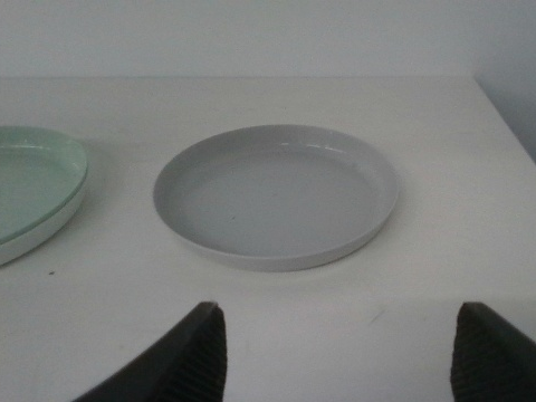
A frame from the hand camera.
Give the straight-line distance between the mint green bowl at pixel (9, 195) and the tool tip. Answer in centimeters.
39.0 cm.

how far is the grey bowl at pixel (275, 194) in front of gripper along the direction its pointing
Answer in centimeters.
28.6 cm.

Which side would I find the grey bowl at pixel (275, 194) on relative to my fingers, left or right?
Left.

